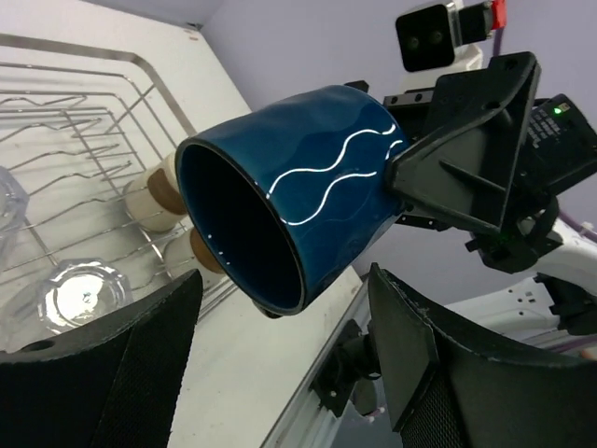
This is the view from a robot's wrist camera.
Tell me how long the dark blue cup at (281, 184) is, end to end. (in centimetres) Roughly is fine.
11 centimetres

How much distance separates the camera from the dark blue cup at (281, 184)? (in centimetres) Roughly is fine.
13 centimetres

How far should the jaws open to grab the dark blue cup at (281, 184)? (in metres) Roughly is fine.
0.07 metres

